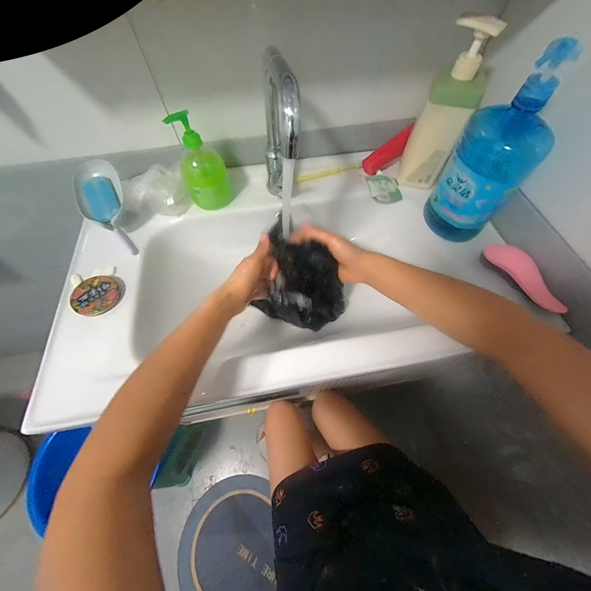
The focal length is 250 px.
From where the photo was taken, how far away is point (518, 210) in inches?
17.29

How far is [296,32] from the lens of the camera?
1.383 ft

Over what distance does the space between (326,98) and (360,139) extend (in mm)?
113

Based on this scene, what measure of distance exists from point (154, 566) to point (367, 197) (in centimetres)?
61.8

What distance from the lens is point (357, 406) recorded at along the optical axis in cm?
63.5

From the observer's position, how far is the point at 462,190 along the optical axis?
0.394 meters

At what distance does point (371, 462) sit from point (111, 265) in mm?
644

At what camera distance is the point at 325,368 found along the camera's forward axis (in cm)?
37.6

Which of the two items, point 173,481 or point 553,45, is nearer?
point 553,45

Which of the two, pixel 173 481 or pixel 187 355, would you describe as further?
pixel 173 481

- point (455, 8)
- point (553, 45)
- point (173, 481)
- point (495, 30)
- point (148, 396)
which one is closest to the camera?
point (148, 396)

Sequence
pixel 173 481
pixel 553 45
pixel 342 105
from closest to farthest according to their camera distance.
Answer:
pixel 553 45 < pixel 342 105 < pixel 173 481

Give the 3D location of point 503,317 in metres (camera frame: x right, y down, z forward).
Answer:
(0.232, 0.025, 0.277)

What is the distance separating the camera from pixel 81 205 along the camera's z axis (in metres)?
0.437

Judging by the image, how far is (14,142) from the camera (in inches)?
17.83

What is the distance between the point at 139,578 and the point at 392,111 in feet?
2.375

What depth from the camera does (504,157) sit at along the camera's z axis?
339mm

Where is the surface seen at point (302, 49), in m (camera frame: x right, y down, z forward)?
(0.012, -0.432, 0.437)

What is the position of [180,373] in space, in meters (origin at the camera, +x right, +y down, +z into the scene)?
(-0.124, 0.084, 0.268)

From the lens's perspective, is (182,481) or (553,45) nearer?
(553,45)

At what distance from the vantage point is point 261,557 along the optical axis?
2.693ft

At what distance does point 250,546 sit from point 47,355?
2.983ft

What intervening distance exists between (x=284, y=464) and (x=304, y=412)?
27.7 centimetres
